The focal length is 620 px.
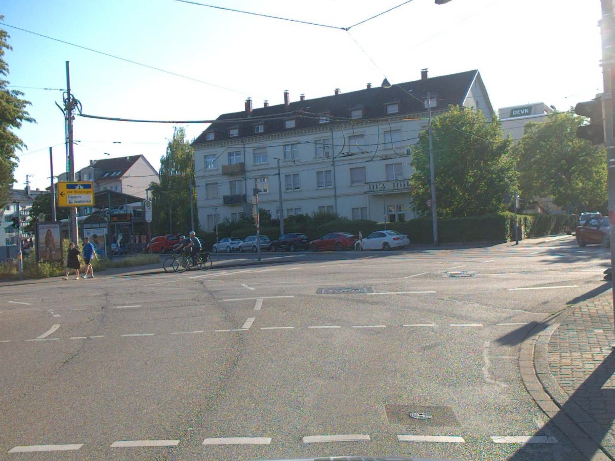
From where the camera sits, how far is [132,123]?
31.8 m

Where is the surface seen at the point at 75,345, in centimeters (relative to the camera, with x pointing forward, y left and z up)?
(886, 326, -154)

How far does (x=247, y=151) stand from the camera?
78.0m

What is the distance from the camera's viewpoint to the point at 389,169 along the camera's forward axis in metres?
68.4

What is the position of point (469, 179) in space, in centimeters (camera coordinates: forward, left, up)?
(5364, -1419, 420)

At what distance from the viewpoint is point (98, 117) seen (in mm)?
32758

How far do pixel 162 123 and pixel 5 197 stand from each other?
1359 centimetres

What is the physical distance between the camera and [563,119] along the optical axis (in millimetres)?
76308

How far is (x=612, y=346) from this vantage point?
711cm

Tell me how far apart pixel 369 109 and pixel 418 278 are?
2246 inches

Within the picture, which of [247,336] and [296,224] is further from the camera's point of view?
[296,224]

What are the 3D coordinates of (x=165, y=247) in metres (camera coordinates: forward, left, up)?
(70.47, 15.95, -1.84)

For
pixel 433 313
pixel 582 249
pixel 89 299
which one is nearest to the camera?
pixel 433 313

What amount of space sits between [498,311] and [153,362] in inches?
232

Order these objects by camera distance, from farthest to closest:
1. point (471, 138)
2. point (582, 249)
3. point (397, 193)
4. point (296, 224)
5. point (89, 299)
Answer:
point (397, 193), point (296, 224), point (471, 138), point (582, 249), point (89, 299)

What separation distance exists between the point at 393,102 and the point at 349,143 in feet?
21.7

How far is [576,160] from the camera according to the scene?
74.3 metres

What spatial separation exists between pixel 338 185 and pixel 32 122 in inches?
1671

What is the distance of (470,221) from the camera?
1705 inches

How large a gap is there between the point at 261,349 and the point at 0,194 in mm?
34704

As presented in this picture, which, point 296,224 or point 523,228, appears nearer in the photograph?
point 523,228

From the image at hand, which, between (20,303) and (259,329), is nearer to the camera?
(259,329)

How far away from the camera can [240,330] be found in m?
9.33
